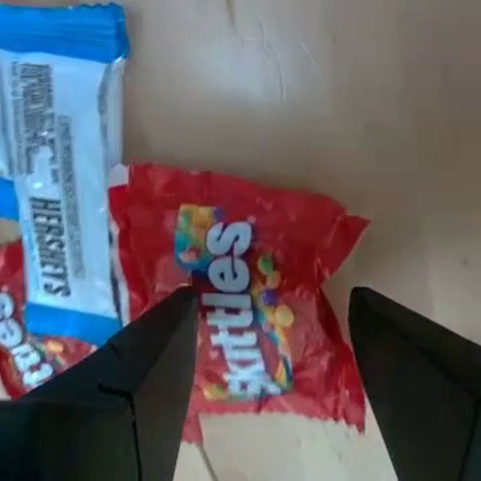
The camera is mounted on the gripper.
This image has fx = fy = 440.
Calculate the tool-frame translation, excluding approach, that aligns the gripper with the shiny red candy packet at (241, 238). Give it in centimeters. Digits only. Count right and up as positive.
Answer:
[-1.1, +1.9]
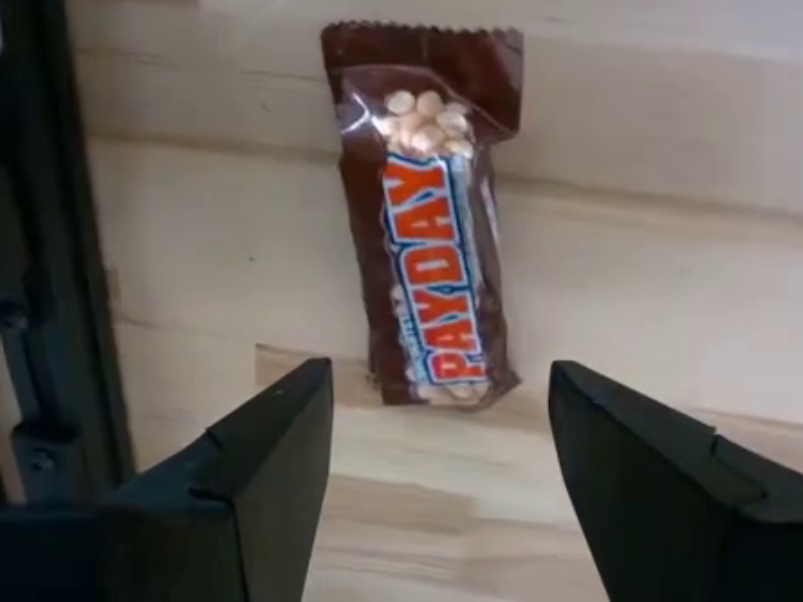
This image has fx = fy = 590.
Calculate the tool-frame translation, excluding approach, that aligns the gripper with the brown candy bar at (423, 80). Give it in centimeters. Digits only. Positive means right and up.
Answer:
[-0.3, +5.4]
